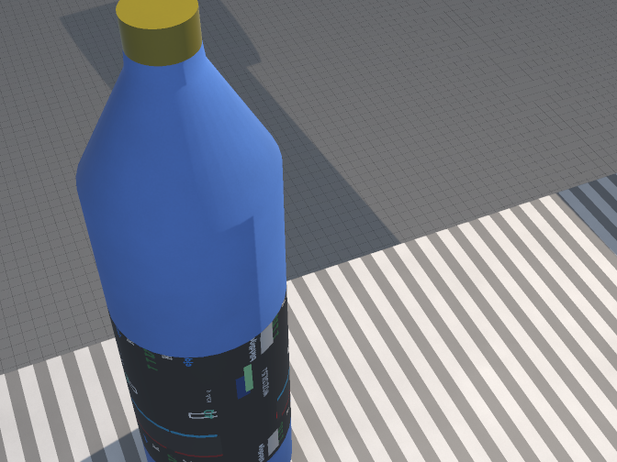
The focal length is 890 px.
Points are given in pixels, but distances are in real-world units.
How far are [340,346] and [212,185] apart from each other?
0.913ft

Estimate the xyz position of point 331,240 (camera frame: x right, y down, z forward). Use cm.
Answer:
(4.3, 1.8, 165.1)

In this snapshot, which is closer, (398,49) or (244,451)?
(244,451)

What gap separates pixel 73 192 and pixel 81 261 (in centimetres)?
18.7

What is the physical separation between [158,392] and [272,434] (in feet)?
0.263

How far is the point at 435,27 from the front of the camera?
2146mm

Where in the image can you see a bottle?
(190, 247)

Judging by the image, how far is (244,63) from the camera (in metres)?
2.042

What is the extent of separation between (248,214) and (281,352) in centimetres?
11.3

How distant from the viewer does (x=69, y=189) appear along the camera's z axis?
1751 mm

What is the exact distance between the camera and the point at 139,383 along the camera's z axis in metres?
0.443

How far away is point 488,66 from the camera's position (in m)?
2.033

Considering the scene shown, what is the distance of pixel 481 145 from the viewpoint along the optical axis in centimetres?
183.9

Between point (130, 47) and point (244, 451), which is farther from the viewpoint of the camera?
point (244, 451)

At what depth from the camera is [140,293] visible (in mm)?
382

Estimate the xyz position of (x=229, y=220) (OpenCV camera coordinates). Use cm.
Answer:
(-3.2, -0.4, 35.8)

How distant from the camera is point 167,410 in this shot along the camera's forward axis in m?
0.445
